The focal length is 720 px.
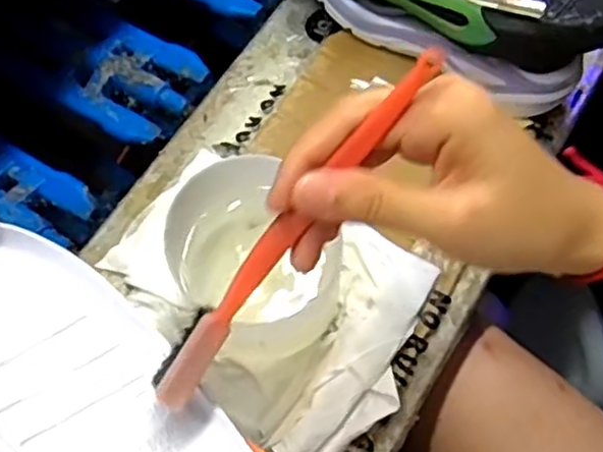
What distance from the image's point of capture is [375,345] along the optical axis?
0.430m

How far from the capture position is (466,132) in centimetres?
25.0

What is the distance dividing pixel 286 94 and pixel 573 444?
0.993ft

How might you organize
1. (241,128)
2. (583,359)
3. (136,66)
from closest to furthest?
(241,128)
(136,66)
(583,359)

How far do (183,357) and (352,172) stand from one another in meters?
0.100

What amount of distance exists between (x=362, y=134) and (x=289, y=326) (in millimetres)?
210

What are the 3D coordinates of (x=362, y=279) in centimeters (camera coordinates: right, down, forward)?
(3.8, 3.3, 45.1)

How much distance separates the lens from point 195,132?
515 millimetres

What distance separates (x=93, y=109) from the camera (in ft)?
1.839

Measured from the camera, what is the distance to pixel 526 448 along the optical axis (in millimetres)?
452

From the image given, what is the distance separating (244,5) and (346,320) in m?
0.300

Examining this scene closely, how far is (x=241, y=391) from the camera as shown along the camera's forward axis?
1.405 feet

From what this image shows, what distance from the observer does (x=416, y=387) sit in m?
0.439

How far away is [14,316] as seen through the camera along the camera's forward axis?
0.300 meters

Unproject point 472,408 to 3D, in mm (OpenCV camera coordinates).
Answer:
(112, 120, 477)

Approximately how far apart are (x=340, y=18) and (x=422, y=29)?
0.067m

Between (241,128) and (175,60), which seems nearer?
(241,128)

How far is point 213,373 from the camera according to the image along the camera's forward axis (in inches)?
17.31

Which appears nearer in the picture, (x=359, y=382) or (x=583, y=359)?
(x=359, y=382)

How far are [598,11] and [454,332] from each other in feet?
0.733

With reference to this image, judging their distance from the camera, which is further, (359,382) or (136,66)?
(136,66)

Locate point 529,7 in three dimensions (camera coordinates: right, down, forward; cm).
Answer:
(14.5, -14.0, 45.7)

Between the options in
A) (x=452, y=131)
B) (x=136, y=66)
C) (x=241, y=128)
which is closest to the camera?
(x=452, y=131)
